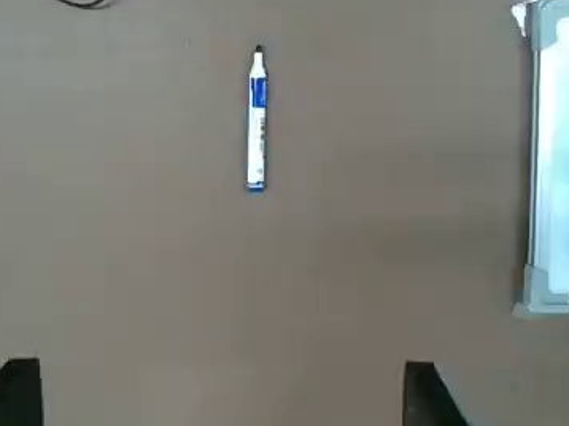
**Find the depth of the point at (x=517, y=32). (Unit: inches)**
Maybe 22.5 inches.

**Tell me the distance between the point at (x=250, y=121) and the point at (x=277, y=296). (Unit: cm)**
roughly 17.4 centimetres

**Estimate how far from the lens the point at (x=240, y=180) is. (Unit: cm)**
The camera is 59.5 centimetres from the point at (x=240, y=180).

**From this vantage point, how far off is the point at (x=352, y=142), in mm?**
The camera is 589 millimetres from the point at (x=352, y=142).

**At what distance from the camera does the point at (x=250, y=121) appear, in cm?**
Estimated at 57.8 centimetres.

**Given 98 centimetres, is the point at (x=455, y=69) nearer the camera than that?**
Yes

